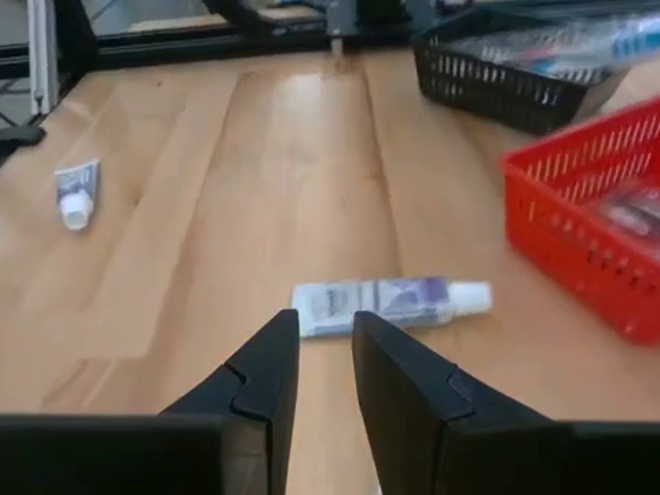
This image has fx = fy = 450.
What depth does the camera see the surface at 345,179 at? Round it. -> 33 cm.
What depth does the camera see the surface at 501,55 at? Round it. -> 36 cm.
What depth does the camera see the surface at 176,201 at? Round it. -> 32 cm.
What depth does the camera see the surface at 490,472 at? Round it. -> 5 cm.
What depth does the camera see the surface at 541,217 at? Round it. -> 23 cm.
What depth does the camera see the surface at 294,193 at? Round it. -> 32 cm.
